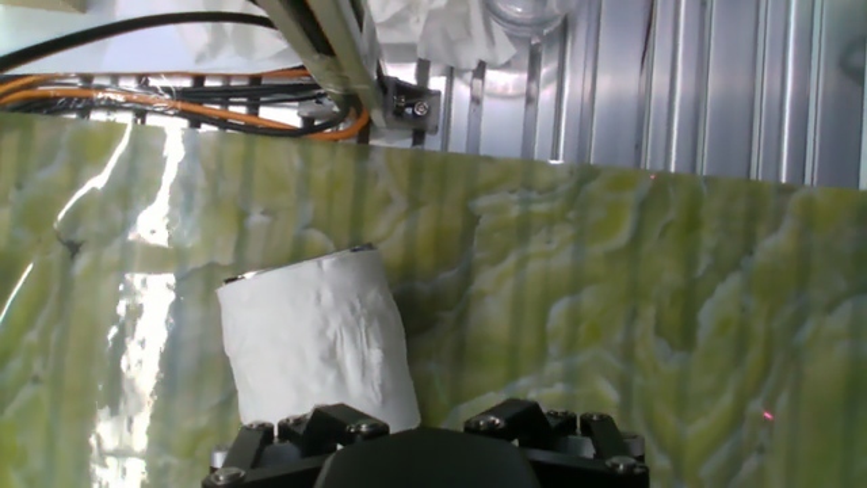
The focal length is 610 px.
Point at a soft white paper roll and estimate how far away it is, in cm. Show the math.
Pixel: (314, 338)
Endpoints: (233, 368), (404, 334)
Span in the image = sqrt((404 - 233)**2 + (368 - 334)**2) = 174 px
True span ~ 9.5 cm
Depth = focal length * true span / span in the image = 610 * 9.5 / 174 = 33.3 cm
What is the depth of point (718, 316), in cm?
43.4
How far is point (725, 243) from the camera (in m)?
0.43
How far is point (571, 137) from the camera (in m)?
0.44
